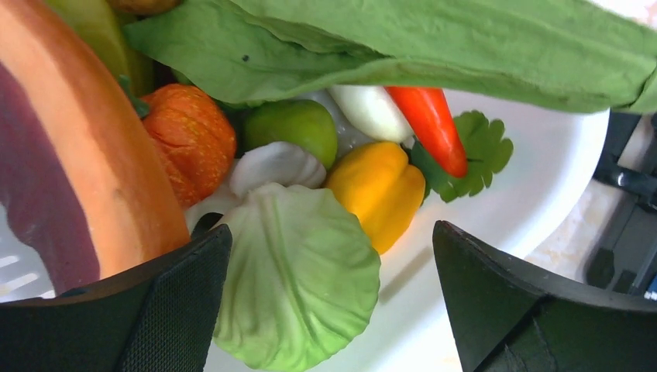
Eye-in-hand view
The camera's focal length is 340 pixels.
### To crop this photo so the red pepper @ [421, 102] is cut out but the green cabbage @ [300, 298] stays in, which side should be trimmed: right or left?
right

### Treated as a south-up map, would the red pepper @ [421, 102] lie to the south of the green cabbage?
yes

### If a pointer moved straight across the picture from left to right, would it pass the red pepper @ [421, 102] before the green cabbage?
no

### If you scatter-plot the objects' pixel coordinates on matplotlib's default y-up axes without inverting them, which of the red pepper @ [421, 102] or the green cabbage is plotted higher?
the green cabbage

